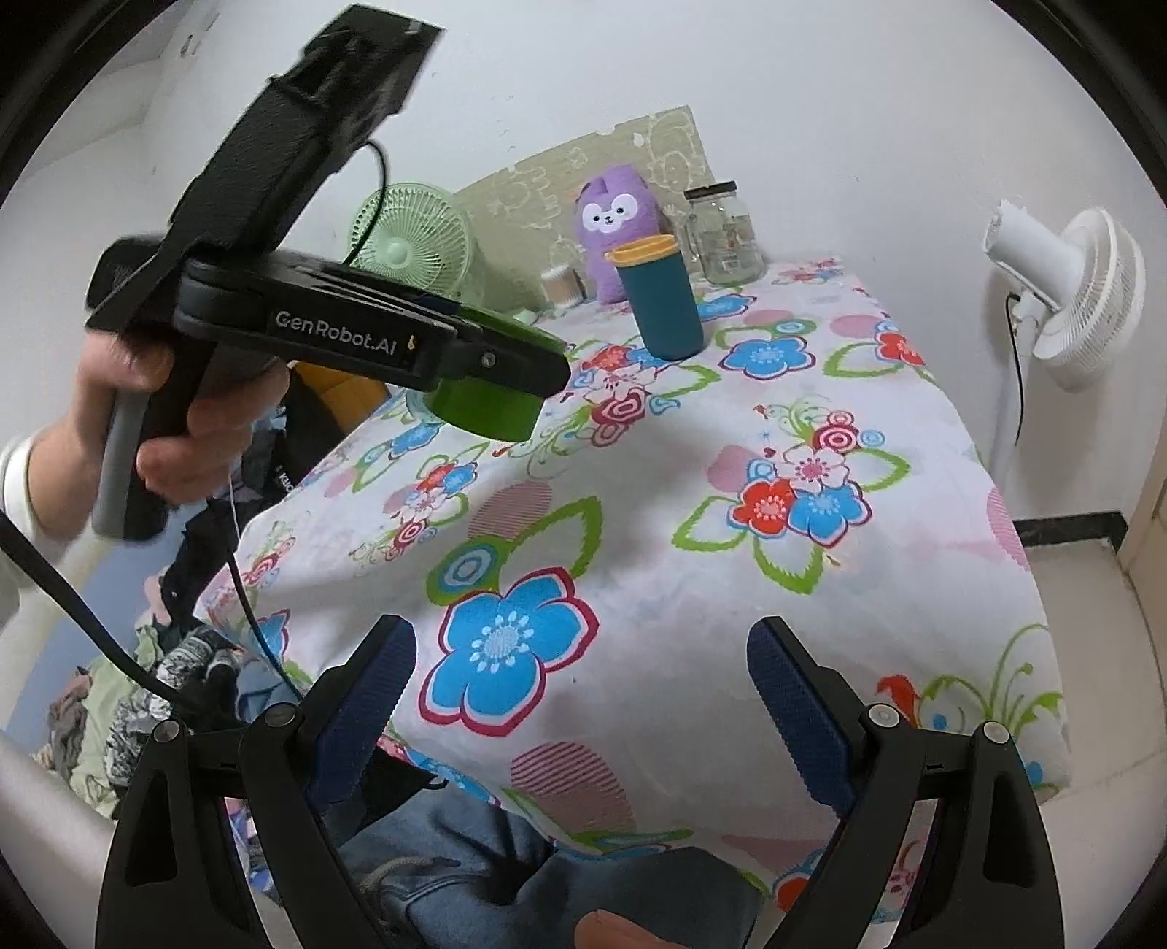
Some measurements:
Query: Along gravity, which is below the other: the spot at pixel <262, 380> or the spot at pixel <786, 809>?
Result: The spot at pixel <786, 809>
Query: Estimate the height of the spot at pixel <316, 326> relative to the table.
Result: 15.3 centimetres
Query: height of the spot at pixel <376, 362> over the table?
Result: 13.6 centimetres
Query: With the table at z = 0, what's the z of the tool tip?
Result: 4.9 centimetres
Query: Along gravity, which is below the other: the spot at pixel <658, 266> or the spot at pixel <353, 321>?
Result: The spot at pixel <658, 266>
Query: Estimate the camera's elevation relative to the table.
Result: 14.8 centimetres
